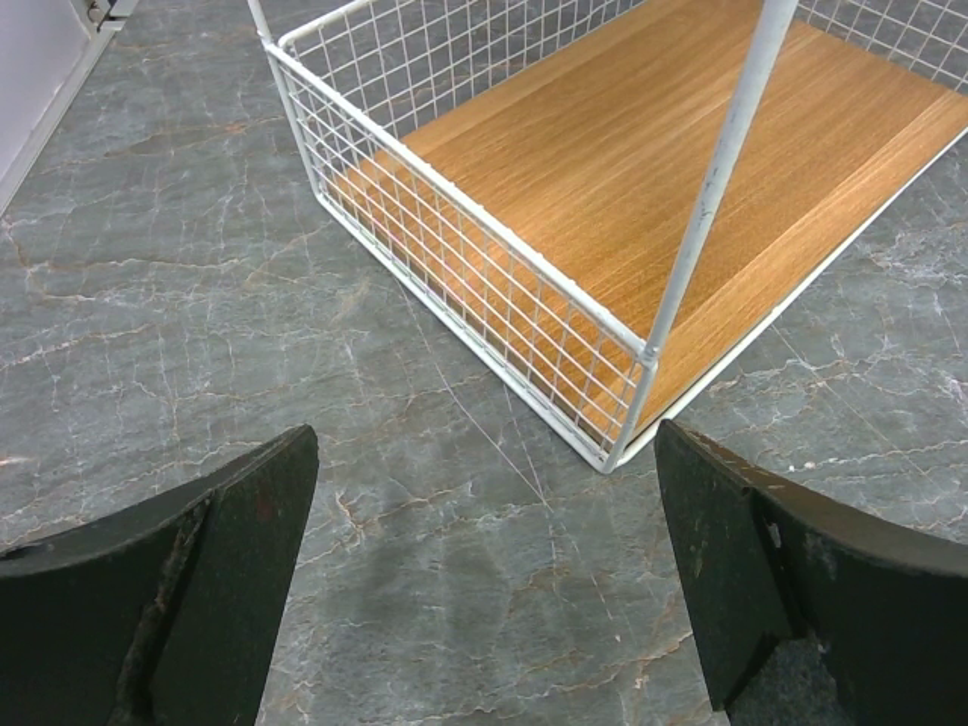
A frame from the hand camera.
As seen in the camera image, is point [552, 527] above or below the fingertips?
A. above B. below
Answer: B.
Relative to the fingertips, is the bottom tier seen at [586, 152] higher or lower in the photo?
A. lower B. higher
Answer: B.
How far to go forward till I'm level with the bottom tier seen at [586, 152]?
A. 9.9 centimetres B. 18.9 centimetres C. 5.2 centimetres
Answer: B.
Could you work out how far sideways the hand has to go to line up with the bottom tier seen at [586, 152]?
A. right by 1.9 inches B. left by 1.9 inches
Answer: A.
